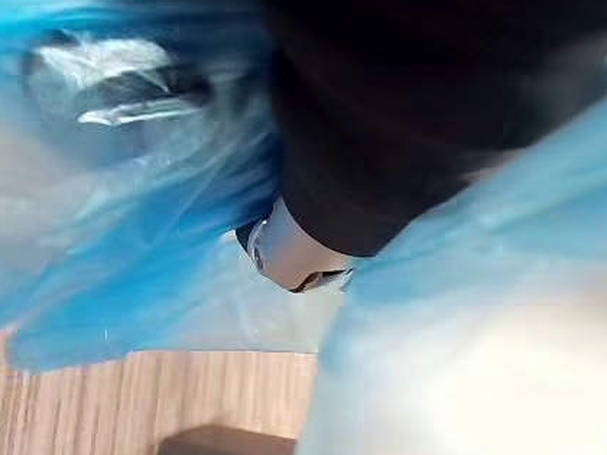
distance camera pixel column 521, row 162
0.129 meters or so.
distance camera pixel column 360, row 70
0.061 meters or so.
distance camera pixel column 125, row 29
0.081 meters or so.
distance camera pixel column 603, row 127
0.128 meters or so.
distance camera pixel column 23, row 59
0.079 meters or so.
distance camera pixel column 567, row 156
0.131 meters or so.
